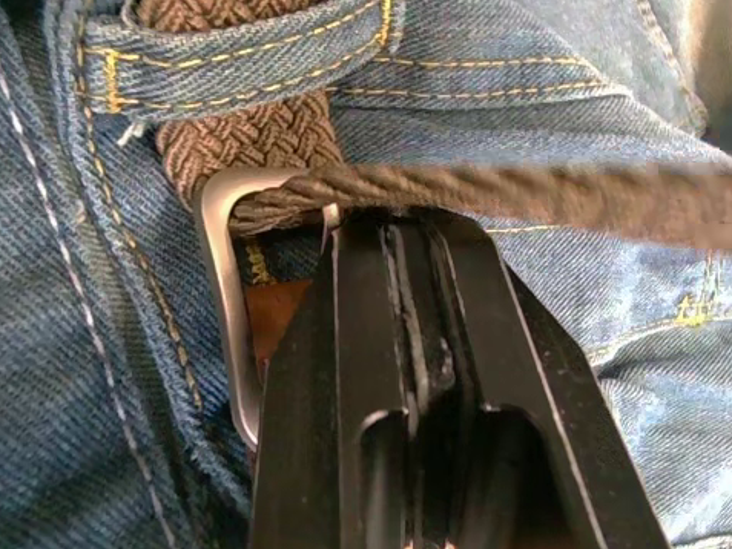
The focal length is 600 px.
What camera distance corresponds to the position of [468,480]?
6.5cm

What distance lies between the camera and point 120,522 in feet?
0.275

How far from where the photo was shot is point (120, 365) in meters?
0.088

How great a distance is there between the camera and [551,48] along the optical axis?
13.1cm

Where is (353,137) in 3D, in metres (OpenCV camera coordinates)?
(-0.003, -0.027, 0.119)

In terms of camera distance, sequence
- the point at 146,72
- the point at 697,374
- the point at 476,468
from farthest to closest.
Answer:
the point at 697,374 → the point at 146,72 → the point at 476,468

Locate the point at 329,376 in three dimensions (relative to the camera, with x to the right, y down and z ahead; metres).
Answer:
(-0.004, 0.010, 0.062)

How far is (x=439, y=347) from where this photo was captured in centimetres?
6.6

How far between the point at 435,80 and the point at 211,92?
0.165ft

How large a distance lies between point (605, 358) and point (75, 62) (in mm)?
131

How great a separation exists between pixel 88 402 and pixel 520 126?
102 mm

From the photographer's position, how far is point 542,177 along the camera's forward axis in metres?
0.072

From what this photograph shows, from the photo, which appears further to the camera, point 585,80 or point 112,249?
point 585,80

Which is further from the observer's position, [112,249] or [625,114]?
[625,114]

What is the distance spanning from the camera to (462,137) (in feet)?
0.415

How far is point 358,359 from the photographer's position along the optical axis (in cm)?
6.2

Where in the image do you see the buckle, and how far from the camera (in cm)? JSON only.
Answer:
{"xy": [224, 284], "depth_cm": 9.0}

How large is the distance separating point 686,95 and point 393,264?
0.209m
